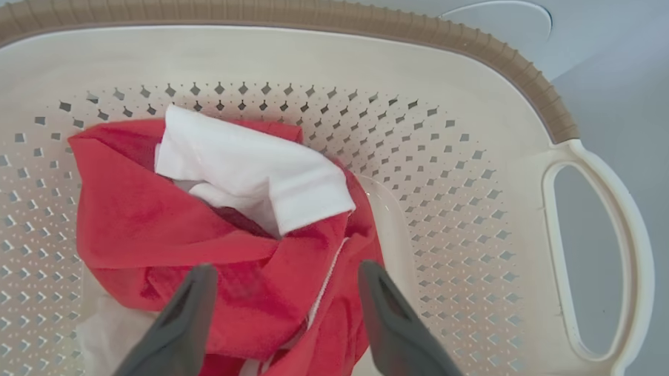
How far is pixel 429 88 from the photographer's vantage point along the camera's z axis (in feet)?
0.67

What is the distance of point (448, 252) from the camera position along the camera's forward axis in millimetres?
220

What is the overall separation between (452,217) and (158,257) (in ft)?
0.54

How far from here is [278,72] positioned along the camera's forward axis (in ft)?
0.65

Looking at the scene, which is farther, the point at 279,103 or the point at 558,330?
the point at 279,103

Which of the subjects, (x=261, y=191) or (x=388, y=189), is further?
(x=388, y=189)

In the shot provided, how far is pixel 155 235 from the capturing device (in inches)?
6.77

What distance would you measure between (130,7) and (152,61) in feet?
0.08

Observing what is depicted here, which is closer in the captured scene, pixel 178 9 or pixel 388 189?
pixel 178 9

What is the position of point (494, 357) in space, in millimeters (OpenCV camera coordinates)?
(84, 89, 185)

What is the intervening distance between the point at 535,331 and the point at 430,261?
7.4 centimetres

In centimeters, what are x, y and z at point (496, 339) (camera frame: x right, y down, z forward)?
(8.5, 7.9, 18.6)

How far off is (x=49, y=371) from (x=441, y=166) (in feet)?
0.87

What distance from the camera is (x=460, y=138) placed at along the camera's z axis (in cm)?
20.6

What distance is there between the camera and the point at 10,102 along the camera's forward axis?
0.16 meters

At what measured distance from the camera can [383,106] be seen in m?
0.22

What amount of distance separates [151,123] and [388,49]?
13.0 centimetres

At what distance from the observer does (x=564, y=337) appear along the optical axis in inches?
6.33

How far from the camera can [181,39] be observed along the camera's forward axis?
0.557ft

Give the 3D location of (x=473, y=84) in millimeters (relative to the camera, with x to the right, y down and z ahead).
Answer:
(68, -50, 190)

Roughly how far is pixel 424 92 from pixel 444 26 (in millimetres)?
35
